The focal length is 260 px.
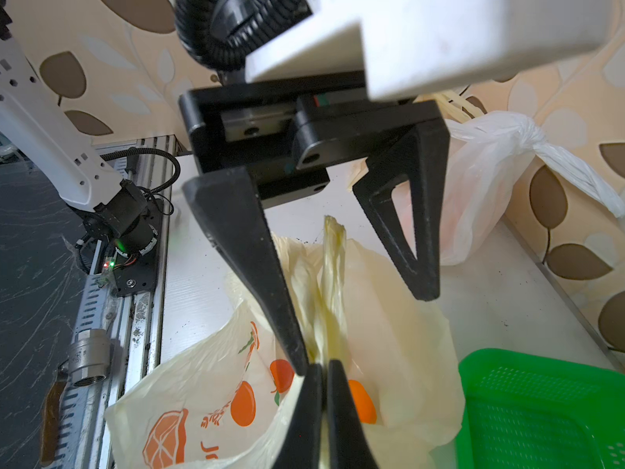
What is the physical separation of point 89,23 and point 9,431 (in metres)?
0.65

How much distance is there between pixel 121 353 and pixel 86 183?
0.25 metres

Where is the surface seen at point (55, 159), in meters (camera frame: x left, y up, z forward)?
(0.322, 0.088, 0.338)

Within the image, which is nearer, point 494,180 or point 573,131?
point 494,180

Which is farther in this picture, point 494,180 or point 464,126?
point 464,126

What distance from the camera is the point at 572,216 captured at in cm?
46.3

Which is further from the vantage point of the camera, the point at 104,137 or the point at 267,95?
the point at 104,137

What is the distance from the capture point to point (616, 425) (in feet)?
1.11

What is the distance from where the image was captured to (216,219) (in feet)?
0.29

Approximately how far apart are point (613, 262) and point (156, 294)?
2.575 feet

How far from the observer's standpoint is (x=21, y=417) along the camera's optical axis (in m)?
0.39

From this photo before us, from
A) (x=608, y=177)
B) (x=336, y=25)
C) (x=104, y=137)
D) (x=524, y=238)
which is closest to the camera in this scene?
(x=336, y=25)

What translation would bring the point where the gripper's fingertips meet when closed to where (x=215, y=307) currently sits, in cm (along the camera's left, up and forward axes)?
(17.6, -7.2, 37.9)

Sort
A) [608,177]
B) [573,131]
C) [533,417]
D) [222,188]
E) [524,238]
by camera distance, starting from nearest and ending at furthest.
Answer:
[222,188] → [533,417] → [608,177] → [573,131] → [524,238]

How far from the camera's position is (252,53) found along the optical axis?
0.09m

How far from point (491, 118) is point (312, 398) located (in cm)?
51.2

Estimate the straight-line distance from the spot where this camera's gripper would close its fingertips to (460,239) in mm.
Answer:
410

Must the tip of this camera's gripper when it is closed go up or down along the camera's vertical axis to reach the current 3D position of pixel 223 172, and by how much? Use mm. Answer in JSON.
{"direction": "up", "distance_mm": 68}

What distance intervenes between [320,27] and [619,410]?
55.1 cm

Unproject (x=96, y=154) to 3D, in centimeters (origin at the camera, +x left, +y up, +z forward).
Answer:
(30.9, 10.7, 38.3)

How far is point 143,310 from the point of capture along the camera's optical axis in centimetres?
46.9

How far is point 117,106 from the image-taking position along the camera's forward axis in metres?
0.64

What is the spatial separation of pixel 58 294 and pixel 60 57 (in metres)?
0.45

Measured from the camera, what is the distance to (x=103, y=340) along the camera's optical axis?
41.6cm

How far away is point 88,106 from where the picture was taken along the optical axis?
0.64m

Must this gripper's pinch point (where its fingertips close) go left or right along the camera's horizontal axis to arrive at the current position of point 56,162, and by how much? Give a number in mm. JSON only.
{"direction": "left", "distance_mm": 326}

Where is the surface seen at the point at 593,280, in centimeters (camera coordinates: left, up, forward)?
(-49.9, -7.7, 44.9)
